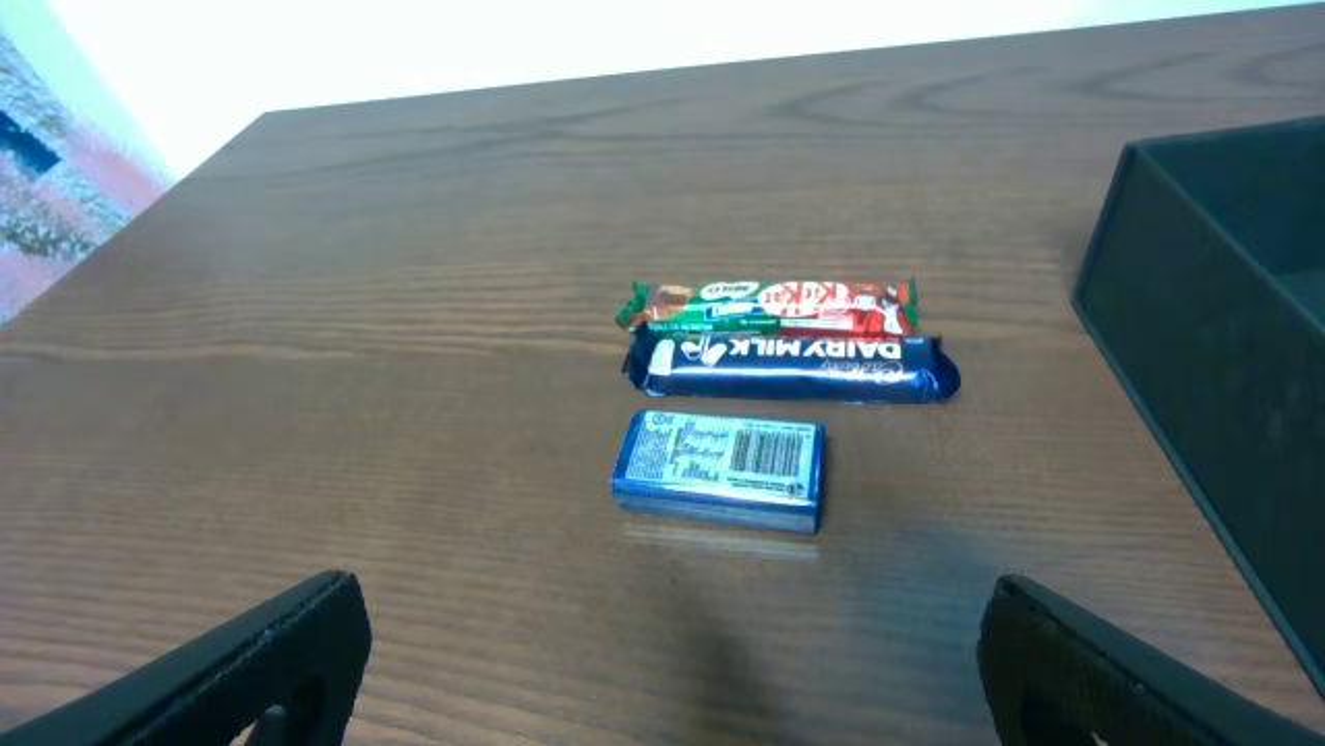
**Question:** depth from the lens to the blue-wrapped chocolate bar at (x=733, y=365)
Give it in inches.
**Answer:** 11.6

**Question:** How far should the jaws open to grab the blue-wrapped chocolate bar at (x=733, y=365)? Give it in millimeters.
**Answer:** 26

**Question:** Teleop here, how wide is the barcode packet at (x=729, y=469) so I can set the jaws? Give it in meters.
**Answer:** 0.039

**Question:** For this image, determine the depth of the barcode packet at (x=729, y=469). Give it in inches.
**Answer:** 9.8

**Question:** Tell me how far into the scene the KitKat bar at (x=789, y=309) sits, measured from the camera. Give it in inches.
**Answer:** 12.2

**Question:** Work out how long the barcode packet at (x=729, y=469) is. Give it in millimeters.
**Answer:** 76

